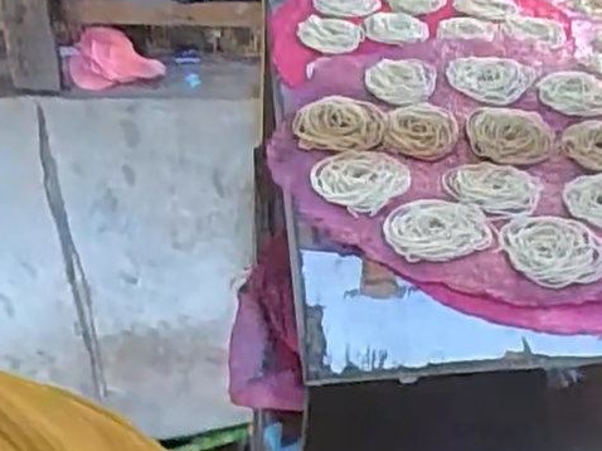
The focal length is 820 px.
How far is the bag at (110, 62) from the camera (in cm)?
115.0
